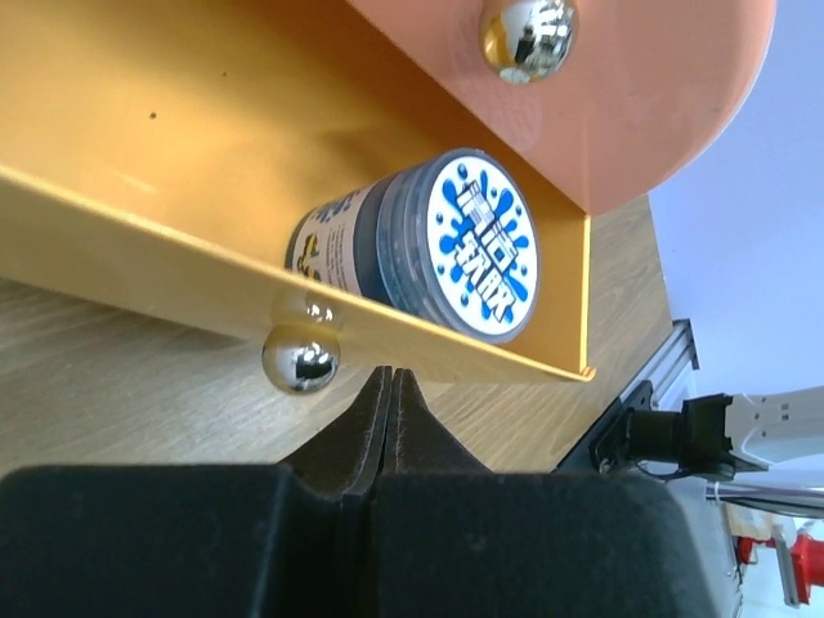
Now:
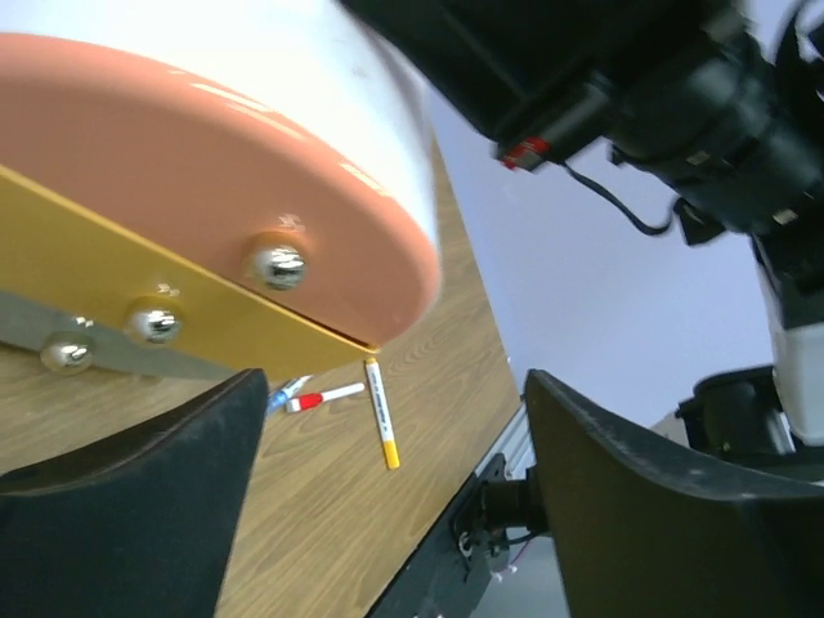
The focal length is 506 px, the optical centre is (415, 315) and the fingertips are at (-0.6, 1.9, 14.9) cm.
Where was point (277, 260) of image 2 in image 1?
[537, 19]
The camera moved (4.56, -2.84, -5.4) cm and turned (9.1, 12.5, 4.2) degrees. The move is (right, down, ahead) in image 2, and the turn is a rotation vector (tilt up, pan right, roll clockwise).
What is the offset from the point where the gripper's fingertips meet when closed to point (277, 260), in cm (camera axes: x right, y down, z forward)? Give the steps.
In image 1: (537, 19)
Lens distortion: small
With the camera's turn undone = (537, 19) rotated by (-9.1, -12.5, -4.2) degrees = (403, 120)
Disparity in y = 120 - 260 = -140 px
Pixels from centre = 120 - 315 = -195 px
Depth = (focal length · move down - pixels from centre · move ahead) / disparity = (506 · (-2.84) - (-195) · (-5.4)) / (-140) = (-1437.04 - 1053) / (-140) = -2490.04 / (-140) = 17.8 cm
Right of the camera = (x - centre x) · depth / focal length = (277 - 415) · 17.8 / 506 = -4.9 cm
Down from the camera = (y - centre y) · depth / focal length = (260 - 315) · 17.8 / 506 = -1.9 cm
From the fingertips = (right, down, depth) - fingertips = (-4.9, -1.9, 17.8) - (-0.6, 1.9, 14.9) = (-4.3, -3.8, 2.9) cm
If I closed now, would that point be between the fingertips? no
